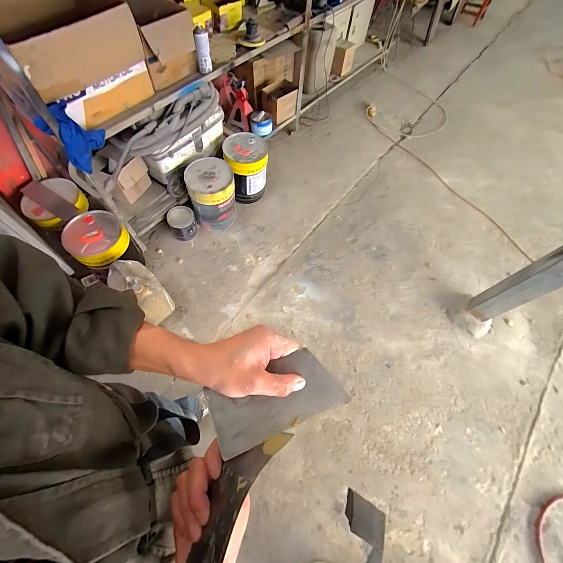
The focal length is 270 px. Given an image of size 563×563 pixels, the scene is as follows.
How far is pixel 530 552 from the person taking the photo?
43.16 inches

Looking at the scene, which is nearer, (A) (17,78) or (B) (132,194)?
(A) (17,78)

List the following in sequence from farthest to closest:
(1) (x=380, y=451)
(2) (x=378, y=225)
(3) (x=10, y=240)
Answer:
(2) (x=378, y=225)
(1) (x=380, y=451)
(3) (x=10, y=240)

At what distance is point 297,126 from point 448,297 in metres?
1.649

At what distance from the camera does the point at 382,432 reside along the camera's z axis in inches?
50.42

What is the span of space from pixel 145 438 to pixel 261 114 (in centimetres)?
202.9

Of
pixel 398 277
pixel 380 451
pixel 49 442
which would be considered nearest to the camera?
pixel 49 442

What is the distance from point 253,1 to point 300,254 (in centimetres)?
148.7

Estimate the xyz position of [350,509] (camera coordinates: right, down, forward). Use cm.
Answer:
(21.3, 71.8, 88.9)

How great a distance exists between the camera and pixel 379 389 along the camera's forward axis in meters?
1.363

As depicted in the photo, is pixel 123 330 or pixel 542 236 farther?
pixel 542 236

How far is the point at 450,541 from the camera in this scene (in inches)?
43.90

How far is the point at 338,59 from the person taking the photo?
210.8 cm

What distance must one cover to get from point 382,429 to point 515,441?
0.564 m

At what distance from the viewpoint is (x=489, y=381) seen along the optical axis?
1382mm

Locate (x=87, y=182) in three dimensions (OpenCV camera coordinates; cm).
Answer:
(-91.7, -46.6, 124.5)

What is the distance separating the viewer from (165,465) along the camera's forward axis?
15.31 inches

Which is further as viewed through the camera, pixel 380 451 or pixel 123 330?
pixel 380 451

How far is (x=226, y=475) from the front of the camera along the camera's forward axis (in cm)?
27.7

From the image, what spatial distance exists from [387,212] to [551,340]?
1.077m

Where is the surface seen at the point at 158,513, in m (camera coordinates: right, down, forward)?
(-0.157, 0.293, 0.345)

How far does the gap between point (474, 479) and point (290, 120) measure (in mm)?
2348

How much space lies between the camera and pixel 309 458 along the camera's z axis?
3.966 feet
